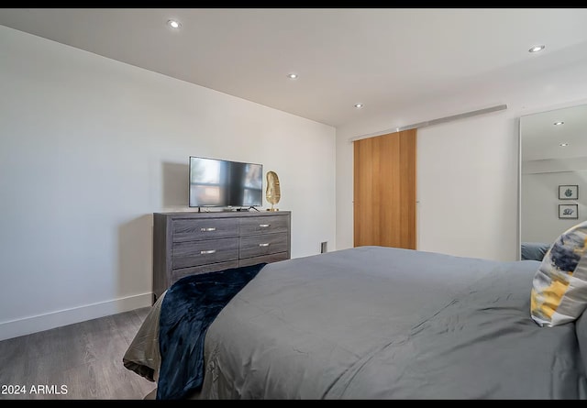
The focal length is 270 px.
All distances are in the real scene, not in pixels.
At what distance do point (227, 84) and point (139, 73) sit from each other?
92cm

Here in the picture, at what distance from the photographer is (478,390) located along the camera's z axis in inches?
24.5

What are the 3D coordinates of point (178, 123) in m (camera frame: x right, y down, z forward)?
(-1.33, -0.94, 3.19)

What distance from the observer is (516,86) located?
3172 millimetres

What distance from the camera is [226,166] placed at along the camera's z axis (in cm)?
326

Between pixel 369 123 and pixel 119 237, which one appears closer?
pixel 119 237

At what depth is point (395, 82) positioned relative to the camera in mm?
3164

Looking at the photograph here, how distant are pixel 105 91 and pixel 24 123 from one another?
0.72m

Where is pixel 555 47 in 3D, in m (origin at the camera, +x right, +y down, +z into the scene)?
(2.34, -1.40, 2.46)

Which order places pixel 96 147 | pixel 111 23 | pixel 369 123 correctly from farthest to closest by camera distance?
pixel 369 123, pixel 96 147, pixel 111 23

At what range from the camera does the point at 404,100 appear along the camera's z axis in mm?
3752

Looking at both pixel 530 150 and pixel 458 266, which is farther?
pixel 530 150

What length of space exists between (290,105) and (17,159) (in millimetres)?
3018

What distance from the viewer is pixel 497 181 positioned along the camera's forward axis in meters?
3.30

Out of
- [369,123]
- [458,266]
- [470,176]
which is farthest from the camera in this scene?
[369,123]

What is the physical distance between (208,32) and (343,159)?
3242 mm

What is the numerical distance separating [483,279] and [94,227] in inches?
125

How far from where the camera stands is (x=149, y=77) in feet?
9.77

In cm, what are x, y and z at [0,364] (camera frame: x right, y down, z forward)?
(-196, 107, 184)

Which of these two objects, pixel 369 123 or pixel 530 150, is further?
pixel 369 123

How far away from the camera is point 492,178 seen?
3.33m

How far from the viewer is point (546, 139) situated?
9.85ft

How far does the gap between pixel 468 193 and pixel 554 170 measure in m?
0.84
